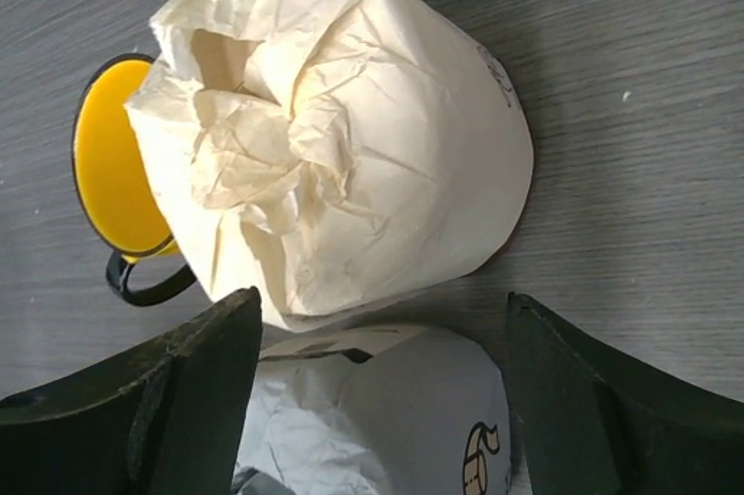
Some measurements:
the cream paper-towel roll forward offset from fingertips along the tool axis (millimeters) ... 37
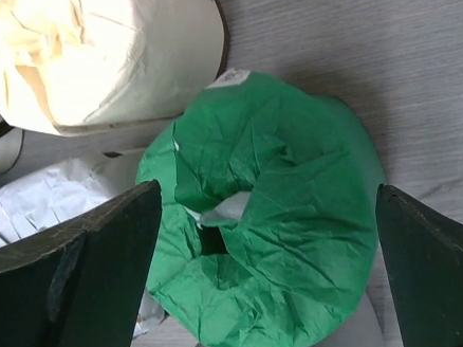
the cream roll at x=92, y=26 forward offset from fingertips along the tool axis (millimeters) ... 77
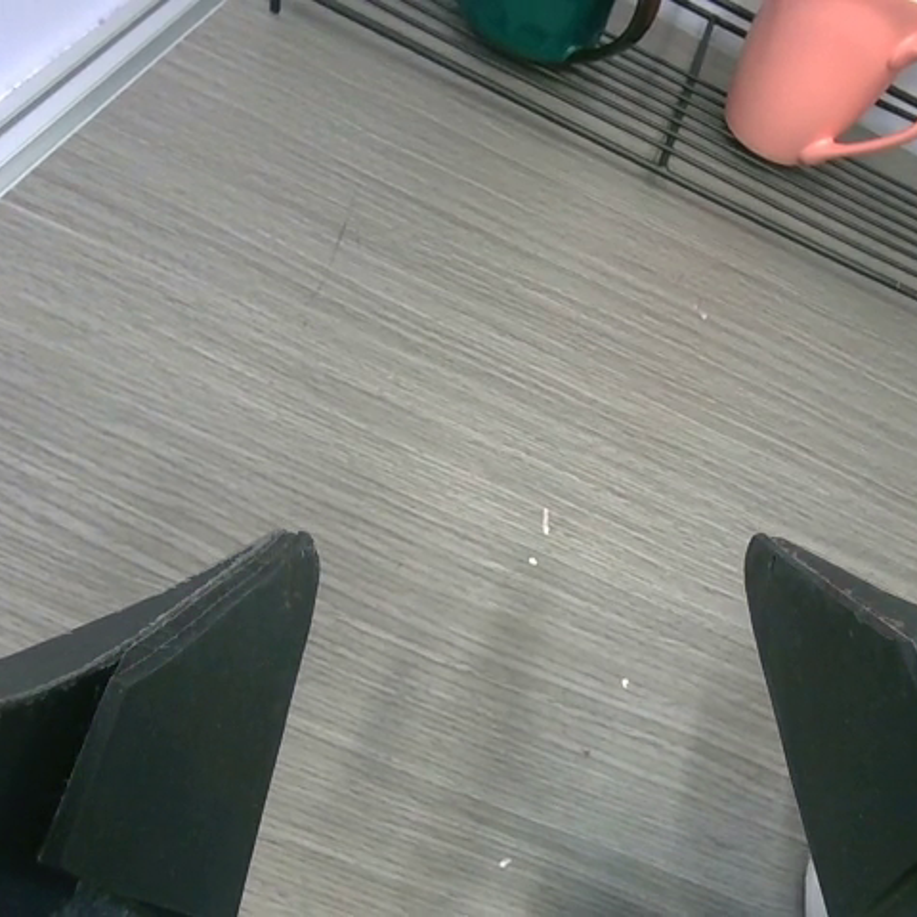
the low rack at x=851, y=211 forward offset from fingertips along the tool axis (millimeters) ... 300
